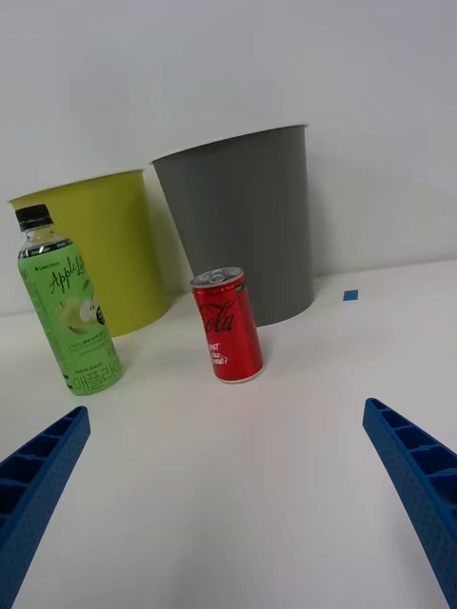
How far is the spot at pixel (204,204) from the spot at pixel (356,449)? Report lengths in centimeters. Tell me briefly.
Answer: 30.2 centimeters or so.
What is the direct line distance between the spot at pixel (427,592) and the spot at pixel (397,45)? Report lengths in centimeters. Tell me briefly.
Answer: ~58.0 centimeters
Which object lies further away from the lens, the spot at pixel (132,456) or the spot at pixel (397,45)? Tell me briefly.
Answer: The spot at pixel (397,45) is further.
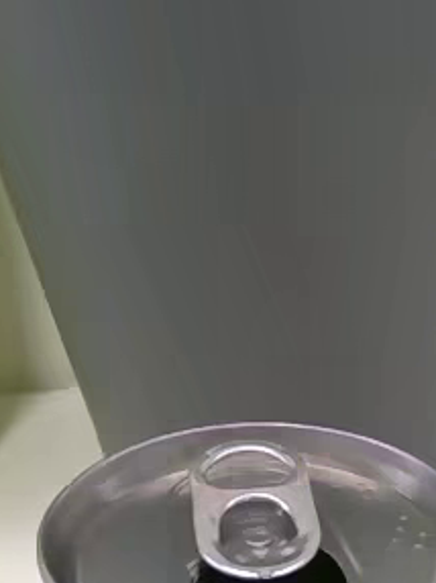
How far is the spot at pixel (98,82) from the spot at pixel (127,3)? Report lengths in centimeters. Tell me briefly.
Answer: 2.1 centimeters or so.
What is the direct line distance between the spot at pixel (82,231) and the spot at pixel (41,35)? Report lengths in centimeters. Tell me briefly.
Answer: ~5.3 centimeters
Which object lies further away from the lens, the spot at pixel (430,312) or the spot at pixel (86,25)? Tell me briefly.
Answer: The spot at pixel (430,312) is further.
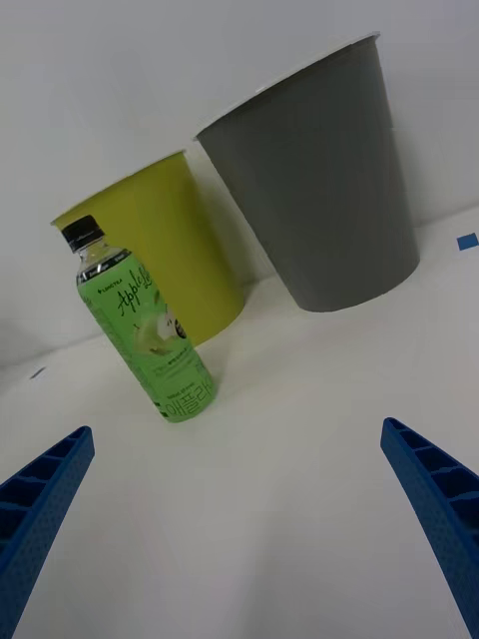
How far is the spot at pixel (209,196) from the spot at pixel (130,386)? Report lengths in centimeters. Tell me briefly.
Answer: 30.5 centimeters or so.
What is the direct line distance between the spot at pixel (433,429) and the spot at pixel (131,24)? Report lengths in centimeters. Tell me briefly.
Answer: ~58.3 centimeters
Which object lies further away from the lens, the spot at pixel (209,196) or the spot at pixel (213,617)? Tell me briefly.
Answer: The spot at pixel (209,196) is further.
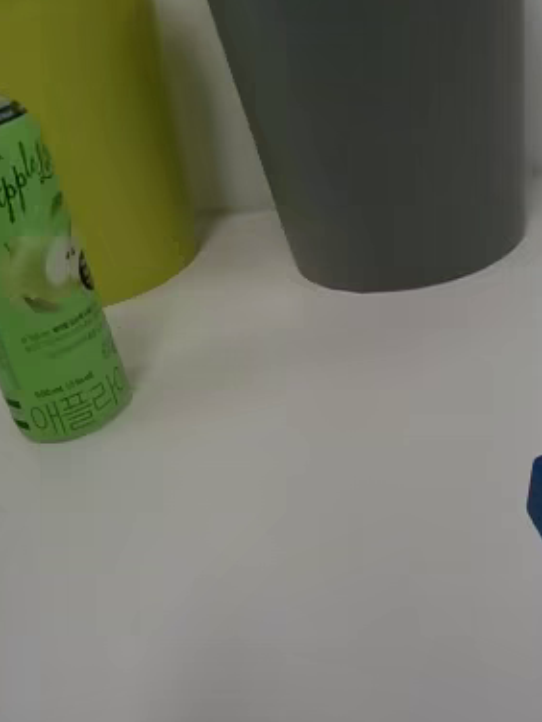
How far is the spot at pixel (462,344) from the spot at pixel (37,433)? Report lengths in centimeters. Tell me briefly.
Answer: 22.3 centimeters or so.
What is the direct line distance between the spot at pixel (343,697) and the spot at pixel (373,653)? Report lengths in centimeters. Tell me briefly.
Answer: ~1.7 centimeters
Which object lies further away from the lens, the spot at pixel (37,433) or the spot at pixel (335,496)? Tell me briefly.
Answer: The spot at pixel (37,433) is further.
